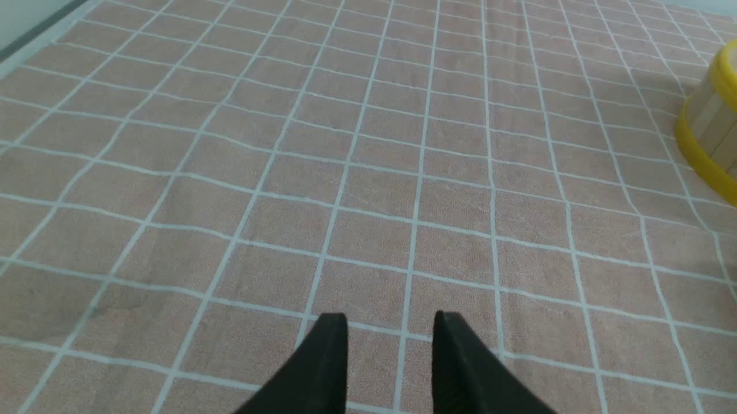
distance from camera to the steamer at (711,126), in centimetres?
I'd say 37.6 cm.
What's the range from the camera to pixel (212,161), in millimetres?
Pixel (212,161) sits about 320 mm away.
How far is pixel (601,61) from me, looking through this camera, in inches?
About 19.6 in.
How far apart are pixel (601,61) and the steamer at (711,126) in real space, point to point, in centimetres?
Straight line: 14.9 cm.
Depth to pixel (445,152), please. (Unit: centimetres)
Estimated at 36.0 cm.
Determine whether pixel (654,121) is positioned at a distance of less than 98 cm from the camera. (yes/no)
yes
